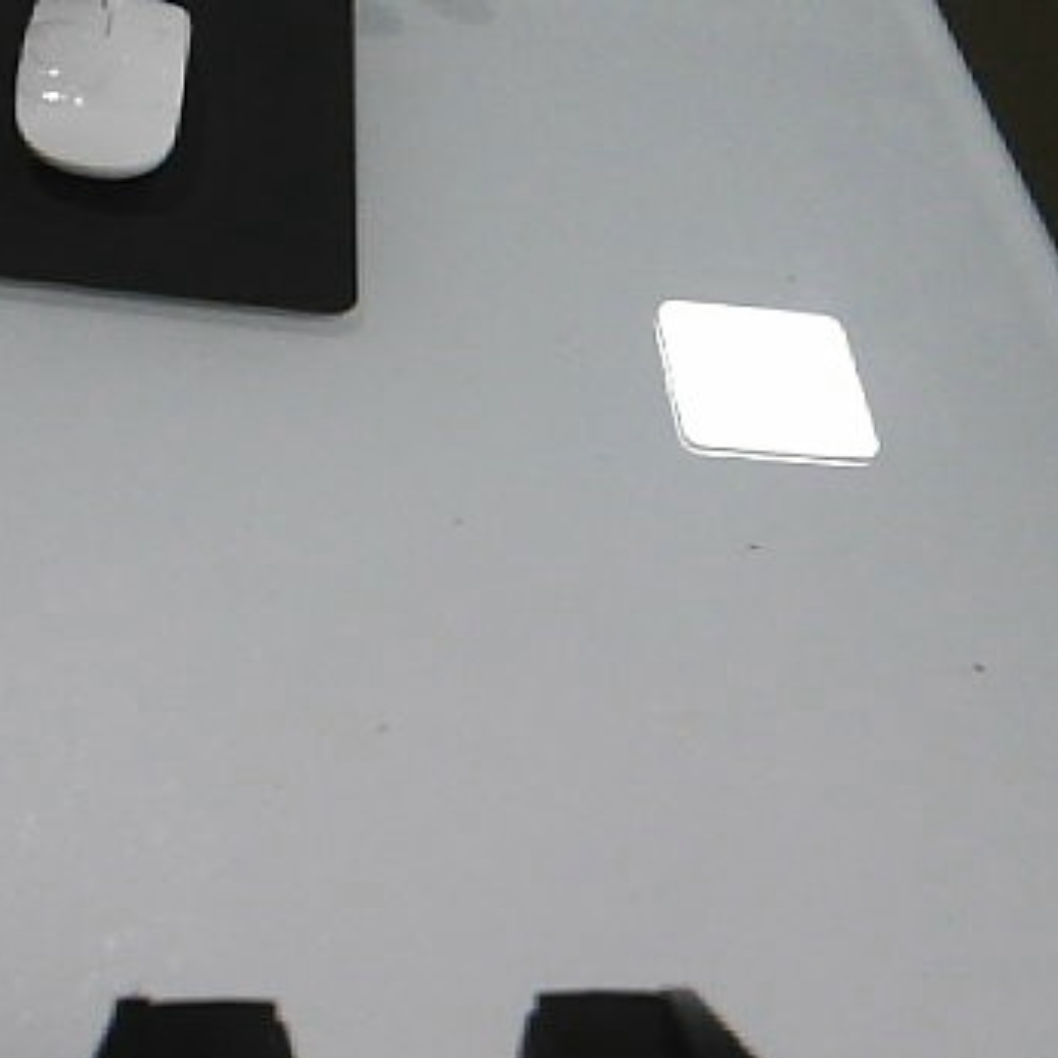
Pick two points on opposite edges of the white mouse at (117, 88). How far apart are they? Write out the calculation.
True span ≈ 5.8 cm
Edges: (16, 88), (182, 88)
Span in the image = 182 - 16 = 166 px
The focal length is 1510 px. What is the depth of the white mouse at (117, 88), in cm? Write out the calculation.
Distance = focal length × true span / span in the image = 1510 × 5.8 / 166 = 52.8 cm
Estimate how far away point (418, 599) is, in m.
0.453
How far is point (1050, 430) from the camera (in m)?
0.542
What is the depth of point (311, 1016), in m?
0.370
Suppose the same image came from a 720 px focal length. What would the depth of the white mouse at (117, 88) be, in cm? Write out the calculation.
Distance = focal length × true span / span in the image = 720 × 5.8 / 166 = 25.2 cm
